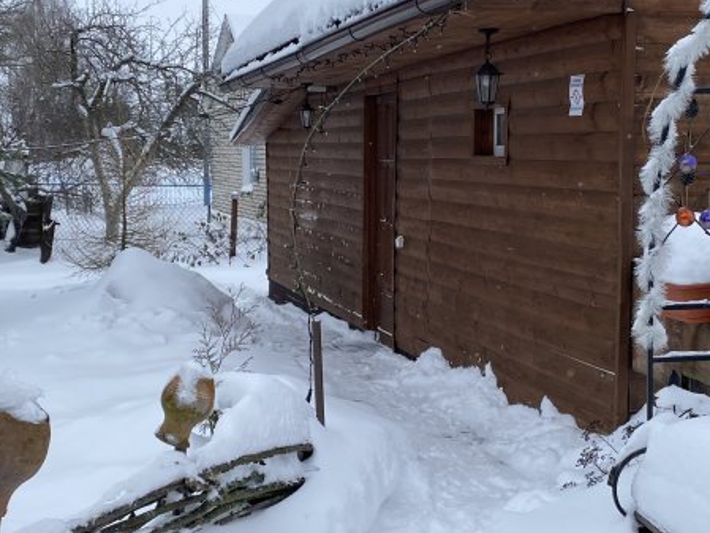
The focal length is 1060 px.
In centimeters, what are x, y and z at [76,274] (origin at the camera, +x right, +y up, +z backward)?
(-417, -12, -1619)

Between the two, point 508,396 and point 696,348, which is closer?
point 696,348

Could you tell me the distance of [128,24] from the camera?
984 inches

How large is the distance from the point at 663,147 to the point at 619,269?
1.88 metres

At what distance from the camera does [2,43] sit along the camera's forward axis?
994 inches

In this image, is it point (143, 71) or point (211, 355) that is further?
point (143, 71)

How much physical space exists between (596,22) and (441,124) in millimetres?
2656

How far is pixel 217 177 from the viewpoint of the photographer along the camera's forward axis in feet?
122

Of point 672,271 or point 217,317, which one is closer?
point 672,271

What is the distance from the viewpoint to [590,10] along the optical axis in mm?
6229

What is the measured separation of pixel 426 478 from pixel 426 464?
1.00ft

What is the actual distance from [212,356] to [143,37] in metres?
19.4

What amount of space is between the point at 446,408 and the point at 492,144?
2032 mm

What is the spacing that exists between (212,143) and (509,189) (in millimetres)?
25004

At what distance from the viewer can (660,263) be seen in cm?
456

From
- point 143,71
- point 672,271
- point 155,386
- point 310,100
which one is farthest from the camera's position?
point 143,71

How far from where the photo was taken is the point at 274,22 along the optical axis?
1172 cm

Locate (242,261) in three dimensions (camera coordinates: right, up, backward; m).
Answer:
(-2.19, 0.10, -20.99)

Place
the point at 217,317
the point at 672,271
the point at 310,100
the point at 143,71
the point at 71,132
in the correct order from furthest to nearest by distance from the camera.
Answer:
the point at 71,132, the point at 143,71, the point at 310,100, the point at 217,317, the point at 672,271

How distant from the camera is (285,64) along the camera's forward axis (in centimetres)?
938

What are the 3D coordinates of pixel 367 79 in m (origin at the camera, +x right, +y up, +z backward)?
(0.13, 1.90, -10.78)

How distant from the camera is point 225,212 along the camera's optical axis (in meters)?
28.1

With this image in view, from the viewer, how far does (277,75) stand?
33.7 ft
